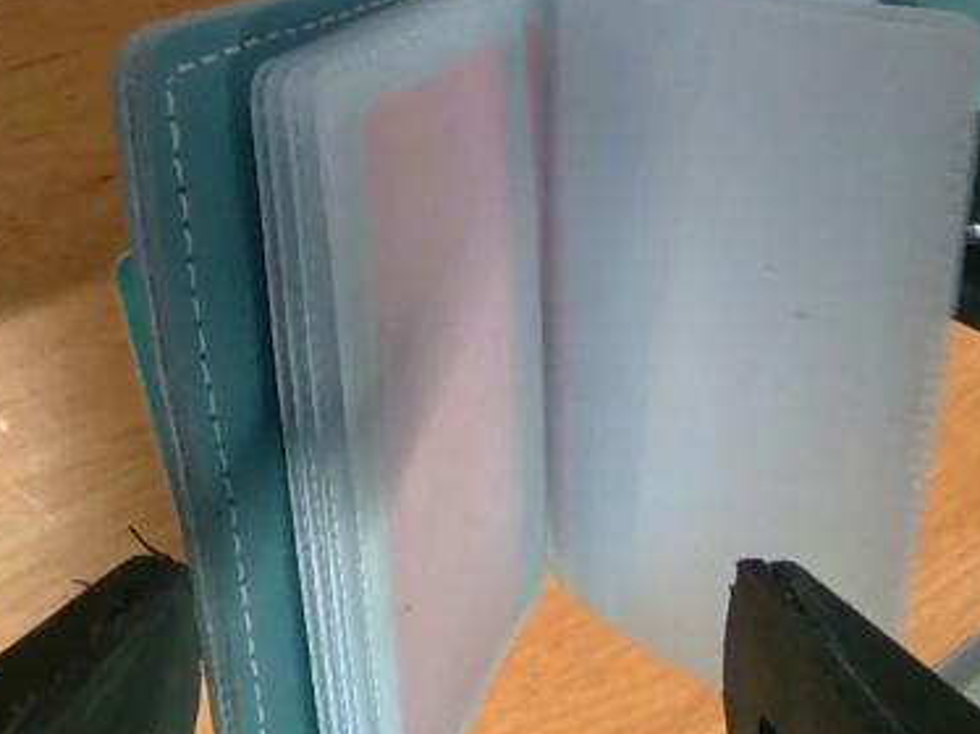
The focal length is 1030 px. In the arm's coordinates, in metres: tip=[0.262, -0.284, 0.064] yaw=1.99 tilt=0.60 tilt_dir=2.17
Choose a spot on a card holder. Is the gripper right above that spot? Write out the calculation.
Card holder: at (210, 357)
Spot straight below the gripper: (377, 528)
Error right in the picture ≈ -0.016 m
Error up in the picture ≈ 0.023 m
Picture right, in the arm's axes = (cos(yaw), sin(yaw)) = (cos(1.99), sin(1.99)) = (-0.407, 0.913)
Picture up, in the arm's axes = (-sin(yaw), cos(yaw)) = (-0.913, -0.407)
Move = error right × picture right + error up × picture up = -0.016 × (-0.407, 0.913) + 0.023 × (-0.913, -0.407) = (-0.014, -0.024) m
New position = tip + move = (0.262, -0.284) + (-0.014, -0.024) = (0.248, -0.308) m
Length of the move = √((-0.014)² + (-0.024)²) = 0.028 m
Lined up (within 0.02 m)? 0.028 ≥ 0.02, so no
